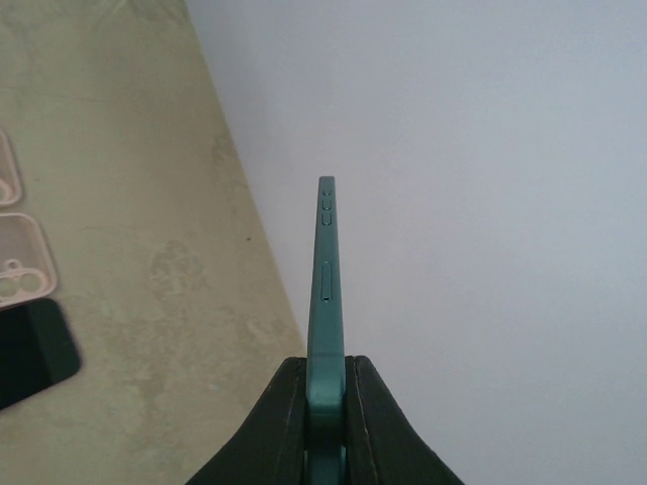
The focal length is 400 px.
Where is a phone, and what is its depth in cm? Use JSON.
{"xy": [38, 356], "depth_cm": 31.1}
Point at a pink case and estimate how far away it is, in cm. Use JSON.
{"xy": [27, 273], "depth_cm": 33.1}
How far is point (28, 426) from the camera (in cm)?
29.9
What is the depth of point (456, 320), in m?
0.499
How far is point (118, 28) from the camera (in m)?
0.507
